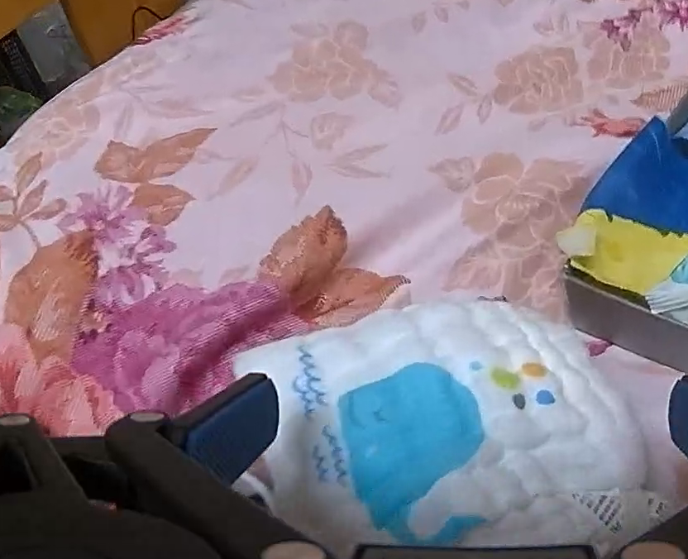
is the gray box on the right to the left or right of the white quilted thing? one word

right

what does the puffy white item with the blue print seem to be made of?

soft quilted fabric, maybe cotton

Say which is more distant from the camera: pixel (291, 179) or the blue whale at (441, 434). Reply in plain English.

Comparing pixel (291, 179) with the blue whale at (441, 434), the object at greater depth is pixel (291, 179).

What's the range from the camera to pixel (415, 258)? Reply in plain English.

Pixel (415, 258) lies at roughly 28.1 cm from the camera.

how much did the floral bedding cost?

can't tell from the photo

